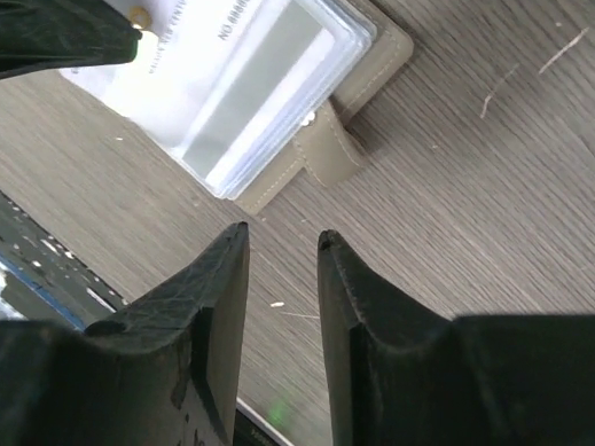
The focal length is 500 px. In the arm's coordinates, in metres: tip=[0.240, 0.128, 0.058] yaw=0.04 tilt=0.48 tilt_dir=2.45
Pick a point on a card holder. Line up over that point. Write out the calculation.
Card holder: pixel (322, 150)
Where the gripper would land: (322, 171)
Offset right in the image ≈ 0.000 m
Offset up in the image ≈ 0.009 m
Image right, in the arm's axes = (cos(yaw), sin(yaw)) = (cos(0.04), sin(0.04)) = (0.999, 0.040)
Image up, in the arm's axes = (-sin(yaw), cos(yaw)) = (-0.040, 0.999)
Move = offset right * image right + offset up * image up = 0.000 * (0.999, 0.040) + 0.009 * (-0.040, 0.999) = (0.000, 0.009) m
Goal = tip + move = (0.240, 0.128) + (0.000, 0.009) = (0.240, 0.137) m
Length of the move = sqrt(0.000^2 + 0.009^2) = 0.009 m
Lined up to begin with (within 0.02 m)? 0.009 < 0.02, so yes
